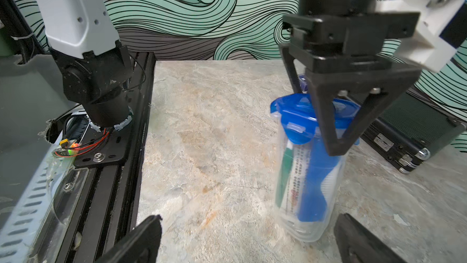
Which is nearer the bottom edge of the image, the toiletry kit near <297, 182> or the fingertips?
the fingertips

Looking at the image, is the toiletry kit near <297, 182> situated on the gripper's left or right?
right

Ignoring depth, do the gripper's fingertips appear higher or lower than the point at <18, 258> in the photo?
higher

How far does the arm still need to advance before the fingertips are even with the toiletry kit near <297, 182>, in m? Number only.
0.074

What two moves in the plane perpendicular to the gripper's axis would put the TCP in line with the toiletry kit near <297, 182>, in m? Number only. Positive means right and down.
(0.051, 0.043)

